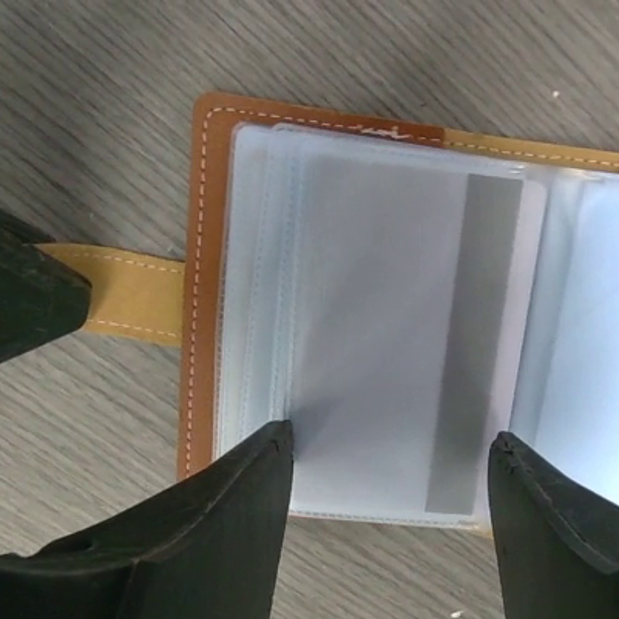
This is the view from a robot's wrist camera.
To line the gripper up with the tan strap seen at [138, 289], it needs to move 2.4 inches to the left.
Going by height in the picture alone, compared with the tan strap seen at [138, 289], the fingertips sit lower.
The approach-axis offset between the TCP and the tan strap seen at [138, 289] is 1.1 inches.
